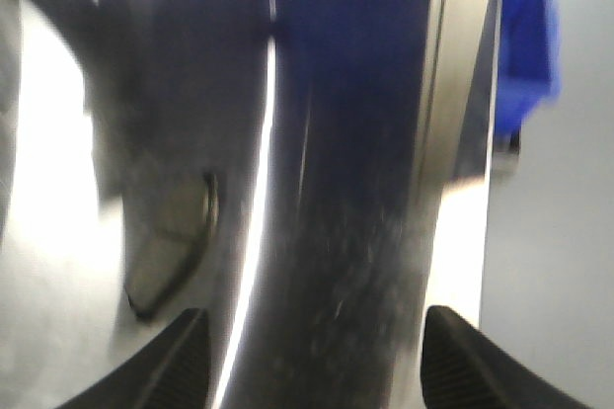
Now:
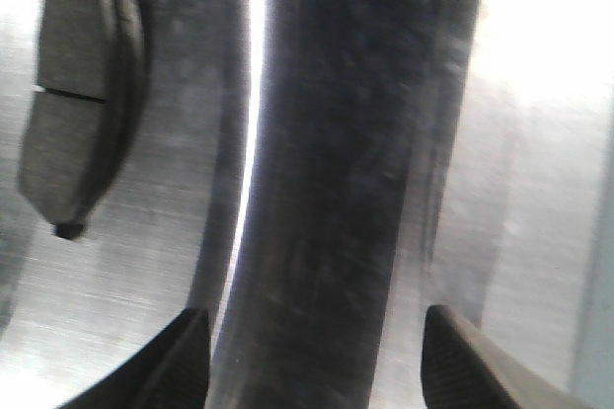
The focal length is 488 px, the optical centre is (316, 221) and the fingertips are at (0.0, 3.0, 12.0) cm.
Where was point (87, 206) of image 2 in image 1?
[162, 301]
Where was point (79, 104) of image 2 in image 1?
[175, 242]
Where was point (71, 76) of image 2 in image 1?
[179, 227]
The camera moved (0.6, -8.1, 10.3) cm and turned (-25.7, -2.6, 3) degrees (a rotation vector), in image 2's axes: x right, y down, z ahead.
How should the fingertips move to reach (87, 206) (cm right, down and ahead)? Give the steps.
Same point in image 1: (162, 301)
Lens distortion: small
With the camera's turn undone = (162, 301) rotated by (25.7, 2.6, -3) degrees = (181, 86)
Parallax in y = 86 - 206 = -120 px
Pixels from centre = 86 - 221 = -135 px
Depth = (focal length * move down - pixels from centre * move ahead) / parallax = (488 * (-8.1) - (-135) * 10.3) / (-120) = (-3952.8 - (-1390.5)) / (-120) = -2562.3 / (-120) = 21.4 cm
Right of the camera = (x - centre x) * depth / focal length = (87 - 316) * 21.4 / 488 = -10.0 cm
Down from the camera = (y - centre y) * depth / focal length = (206 - 221) * 21.4 / 488 = -0.7 cm
Offset = (right, down, depth) - fingertips = (-10.0, -0.7, 21.4) - (0.0, 3.0, 12.0) = (-10.0, -3.7, 9.4) cm
Is that point where the fingertips would close? no
